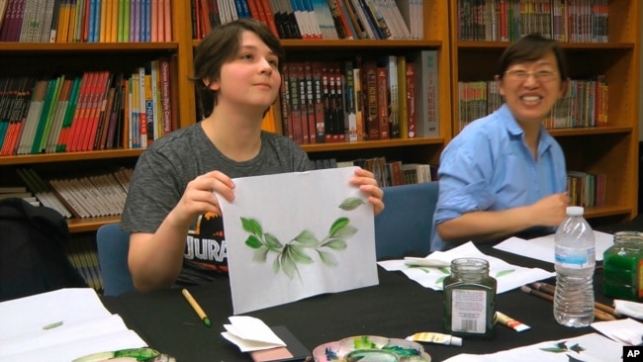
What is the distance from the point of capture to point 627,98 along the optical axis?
3.11 meters

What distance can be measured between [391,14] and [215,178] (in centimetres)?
178

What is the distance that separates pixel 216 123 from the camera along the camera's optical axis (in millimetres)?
1505

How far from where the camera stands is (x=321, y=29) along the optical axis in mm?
2516

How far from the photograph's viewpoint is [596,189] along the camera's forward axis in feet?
10.6

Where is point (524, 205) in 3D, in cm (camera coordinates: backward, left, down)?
(-174, -56, 7)

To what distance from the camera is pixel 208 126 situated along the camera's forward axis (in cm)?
151

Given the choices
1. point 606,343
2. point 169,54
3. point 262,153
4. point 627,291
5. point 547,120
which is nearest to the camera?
point 606,343

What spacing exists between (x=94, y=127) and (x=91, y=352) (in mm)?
1517

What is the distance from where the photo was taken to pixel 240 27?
1.51 meters

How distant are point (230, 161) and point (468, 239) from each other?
2.08 feet

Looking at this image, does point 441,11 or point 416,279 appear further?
point 441,11

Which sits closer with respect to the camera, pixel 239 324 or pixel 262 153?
pixel 239 324

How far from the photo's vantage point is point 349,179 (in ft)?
3.87

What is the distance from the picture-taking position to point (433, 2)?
2686mm

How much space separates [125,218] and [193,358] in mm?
553

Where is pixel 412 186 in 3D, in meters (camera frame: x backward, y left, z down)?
(-1.79, -0.25, 0.02)

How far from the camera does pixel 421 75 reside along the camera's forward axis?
2664 millimetres

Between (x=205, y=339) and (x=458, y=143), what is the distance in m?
1.02

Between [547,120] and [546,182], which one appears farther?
[547,120]

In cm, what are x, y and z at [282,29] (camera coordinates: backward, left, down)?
(-244, 15, -58)

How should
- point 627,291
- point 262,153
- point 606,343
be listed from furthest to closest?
point 262,153 > point 627,291 > point 606,343

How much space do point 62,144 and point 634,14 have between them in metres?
2.62
